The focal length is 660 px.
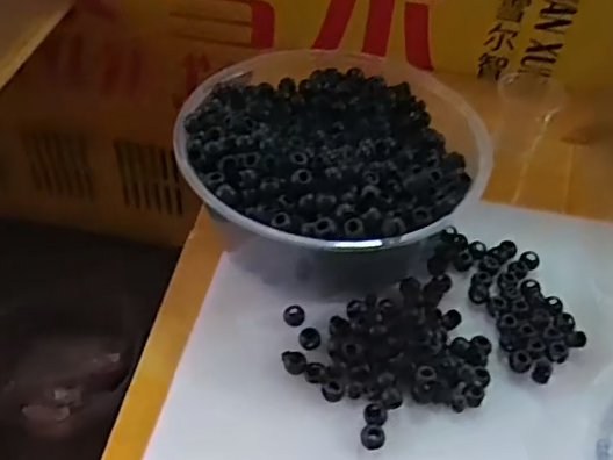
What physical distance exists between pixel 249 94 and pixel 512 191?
317mm

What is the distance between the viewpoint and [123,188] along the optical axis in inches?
46.37

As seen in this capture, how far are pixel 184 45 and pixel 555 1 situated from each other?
44.1 centimetres

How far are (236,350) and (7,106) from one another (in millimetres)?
851

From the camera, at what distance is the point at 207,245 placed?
0.563 m

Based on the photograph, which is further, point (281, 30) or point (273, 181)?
point (281, 30)

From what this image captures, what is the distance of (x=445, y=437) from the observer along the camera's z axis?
0.460 meters

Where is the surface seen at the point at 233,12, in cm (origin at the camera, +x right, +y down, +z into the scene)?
(-8.7, -26.1, 78.6)

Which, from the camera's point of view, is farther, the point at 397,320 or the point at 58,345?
the point at 58,345

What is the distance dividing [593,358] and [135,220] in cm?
89.2

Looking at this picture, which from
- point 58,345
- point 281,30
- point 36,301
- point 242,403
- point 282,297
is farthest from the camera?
point 36,301

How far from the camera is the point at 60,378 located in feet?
3.500

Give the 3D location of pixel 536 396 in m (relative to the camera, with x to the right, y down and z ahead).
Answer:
(0.170, 0.123, 0.484)

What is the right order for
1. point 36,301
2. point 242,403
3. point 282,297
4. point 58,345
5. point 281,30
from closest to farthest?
point 242,403
point 282,297
point 281,30
point 58,345
point 36,301

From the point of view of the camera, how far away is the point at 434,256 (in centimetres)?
56.7

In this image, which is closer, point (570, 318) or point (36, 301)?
point (570, 318)

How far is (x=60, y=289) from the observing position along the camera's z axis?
123.9 centimetres

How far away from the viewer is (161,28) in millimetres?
812

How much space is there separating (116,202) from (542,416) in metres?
0.906

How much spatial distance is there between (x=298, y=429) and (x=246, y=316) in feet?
0.319

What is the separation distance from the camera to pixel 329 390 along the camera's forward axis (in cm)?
46.7

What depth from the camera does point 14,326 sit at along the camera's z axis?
48.17 inches

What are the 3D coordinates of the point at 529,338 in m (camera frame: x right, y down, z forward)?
(0.174, 0.085, 0.511)
